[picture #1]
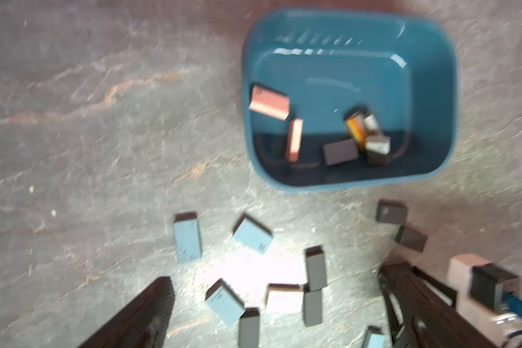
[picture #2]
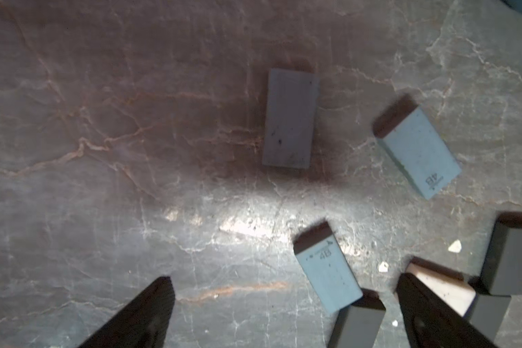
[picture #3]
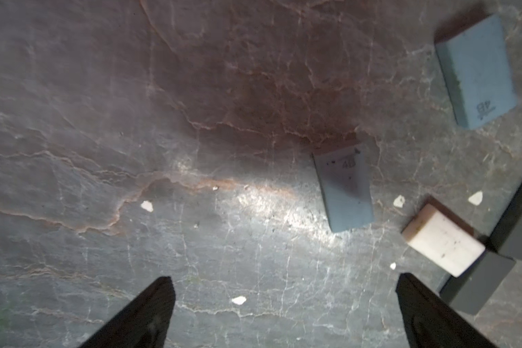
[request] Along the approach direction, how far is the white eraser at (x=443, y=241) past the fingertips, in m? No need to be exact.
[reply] 0.04 metres
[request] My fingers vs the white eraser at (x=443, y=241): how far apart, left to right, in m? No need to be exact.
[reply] right 0.09 metres
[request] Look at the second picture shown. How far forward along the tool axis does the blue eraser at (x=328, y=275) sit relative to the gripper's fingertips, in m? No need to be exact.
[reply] 0.03 metres
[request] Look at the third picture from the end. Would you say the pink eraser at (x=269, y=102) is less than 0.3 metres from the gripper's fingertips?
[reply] yes
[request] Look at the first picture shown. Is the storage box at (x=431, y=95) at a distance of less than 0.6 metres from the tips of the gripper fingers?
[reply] yes
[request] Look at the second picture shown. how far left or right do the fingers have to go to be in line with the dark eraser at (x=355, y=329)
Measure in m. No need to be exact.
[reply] right 0.04 metres
